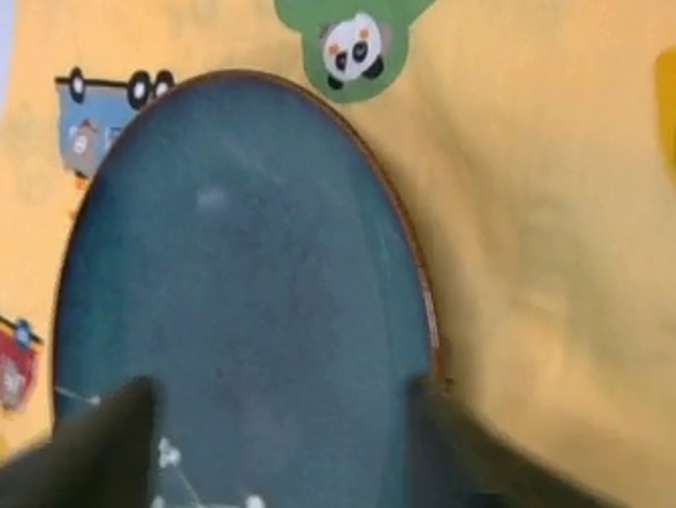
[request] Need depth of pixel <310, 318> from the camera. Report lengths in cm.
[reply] approximately 27.0 centimetres
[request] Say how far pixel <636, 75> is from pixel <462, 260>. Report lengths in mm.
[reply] approximately 68 millimetres
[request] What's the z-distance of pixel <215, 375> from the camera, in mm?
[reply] approximately 307 millimetres
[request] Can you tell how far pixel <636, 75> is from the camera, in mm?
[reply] approximately 206 millimetres
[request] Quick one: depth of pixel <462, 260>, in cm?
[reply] approximately 23.7 centimetres
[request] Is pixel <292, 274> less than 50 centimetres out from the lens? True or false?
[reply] true
